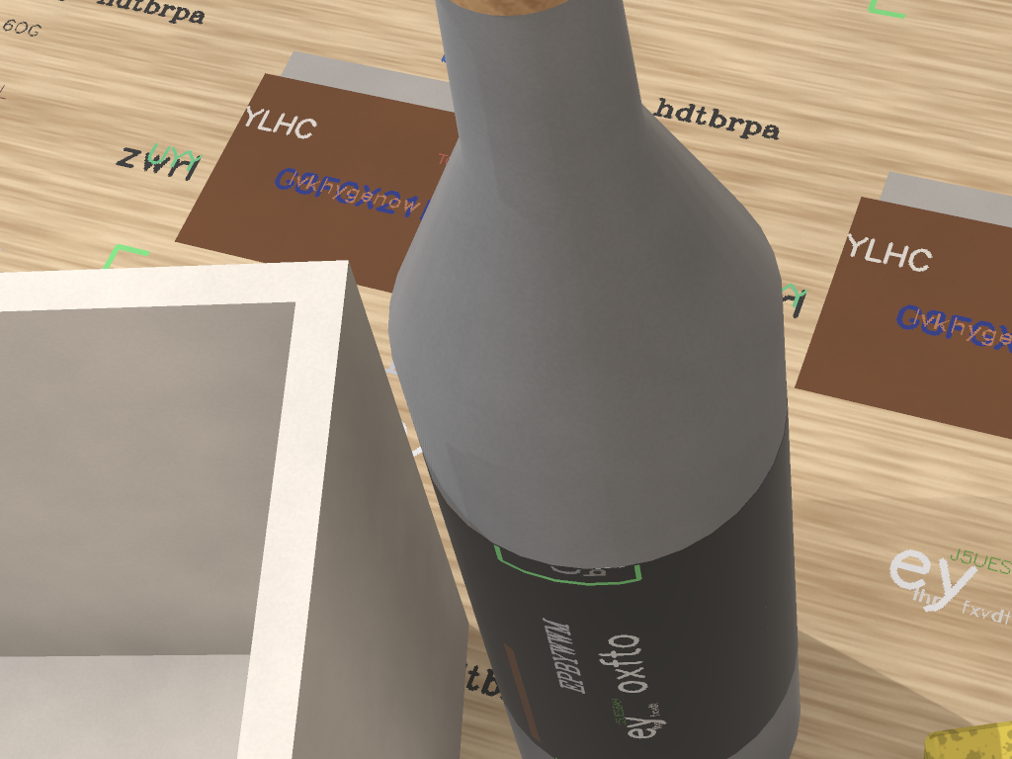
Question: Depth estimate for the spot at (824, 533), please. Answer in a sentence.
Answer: It's roughly 584 mm from the lens.

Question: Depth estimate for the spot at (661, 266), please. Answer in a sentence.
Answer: It's roughly 370 mm from the lens.

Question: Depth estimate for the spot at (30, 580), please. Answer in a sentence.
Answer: It's roughly 553 mm from the lens.

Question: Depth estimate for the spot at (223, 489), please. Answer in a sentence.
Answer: It's roughly 507 mm from the lens.

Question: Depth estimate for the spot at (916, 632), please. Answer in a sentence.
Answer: It's roughly 565 mm from the lens.

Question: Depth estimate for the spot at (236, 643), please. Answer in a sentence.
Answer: It's roughly 579 mm from the lens.

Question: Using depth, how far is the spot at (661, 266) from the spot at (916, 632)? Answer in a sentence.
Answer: It's about 228 mm.

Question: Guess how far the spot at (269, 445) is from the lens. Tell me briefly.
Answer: Looks like 488 mm.

